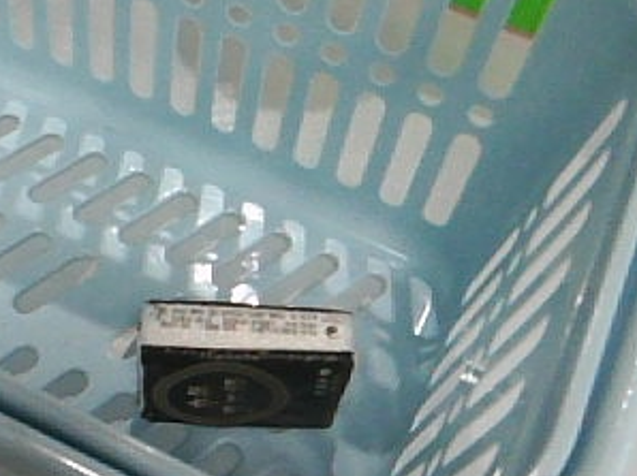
Operator: What is the distance between the camera and the point at (116, 319) in meters?
Robot: 0.412
Operator: What is the distance between the camera and the point at (283, 447) in meters?
Robot: 0.394
Operator: What is the distance between the camera and the point at (172, 37) in meters?
Robot: 0.410
Operator: What is the distance between the camera and the point at (206, 430) in meters?
Robot: 0.392
Operator: What is the distance between the camera and the point at (387, 220) in meters?
Robot: 0.440
